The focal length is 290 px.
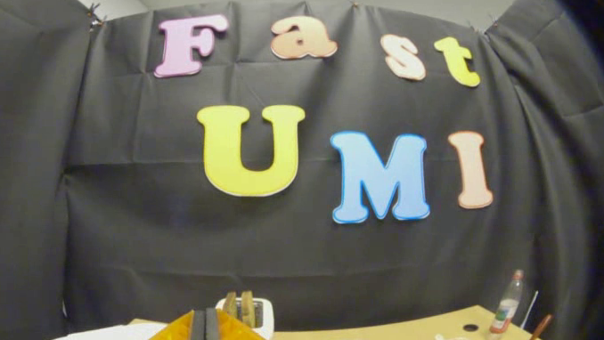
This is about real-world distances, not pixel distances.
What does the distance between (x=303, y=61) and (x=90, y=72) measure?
0.929m

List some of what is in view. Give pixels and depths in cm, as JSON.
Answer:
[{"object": "toaster", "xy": [248, 311], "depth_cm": 52.4}]

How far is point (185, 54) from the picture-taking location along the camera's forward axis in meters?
0.990

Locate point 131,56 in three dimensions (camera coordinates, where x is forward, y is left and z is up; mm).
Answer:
(975, 681, 584)

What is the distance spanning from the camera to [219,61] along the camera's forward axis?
987 mm

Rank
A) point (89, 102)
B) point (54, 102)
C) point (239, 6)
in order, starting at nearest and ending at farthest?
point (54, 102) → point (89, 102) → point (239, 6)

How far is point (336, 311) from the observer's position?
831mm

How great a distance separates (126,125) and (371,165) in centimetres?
88.8

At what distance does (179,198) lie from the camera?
84.7 centimetres

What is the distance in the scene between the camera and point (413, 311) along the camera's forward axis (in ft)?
2.775

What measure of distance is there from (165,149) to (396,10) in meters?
1.303

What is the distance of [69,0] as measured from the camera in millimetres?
791

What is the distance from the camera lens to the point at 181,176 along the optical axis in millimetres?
864

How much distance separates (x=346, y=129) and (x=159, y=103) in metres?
0.681

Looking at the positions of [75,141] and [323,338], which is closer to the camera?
[323,338]

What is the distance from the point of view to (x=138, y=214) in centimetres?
81.6

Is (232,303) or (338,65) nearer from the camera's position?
(232,303)

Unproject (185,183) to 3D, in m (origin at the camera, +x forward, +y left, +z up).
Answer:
(0.860, 0.373, -0.050)
